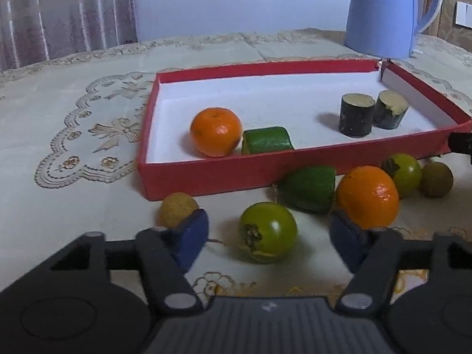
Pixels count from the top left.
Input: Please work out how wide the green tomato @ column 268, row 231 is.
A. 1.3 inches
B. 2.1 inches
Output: A. 1.3 inches
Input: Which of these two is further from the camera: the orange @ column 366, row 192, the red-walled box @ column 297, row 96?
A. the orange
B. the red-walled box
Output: B. the red-walled box
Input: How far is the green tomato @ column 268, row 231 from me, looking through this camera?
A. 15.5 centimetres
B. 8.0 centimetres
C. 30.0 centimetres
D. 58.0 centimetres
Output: A. 15.5 centimetres
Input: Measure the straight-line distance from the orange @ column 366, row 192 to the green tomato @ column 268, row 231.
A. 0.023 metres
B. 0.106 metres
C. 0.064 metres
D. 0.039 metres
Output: C. 0.064 metres
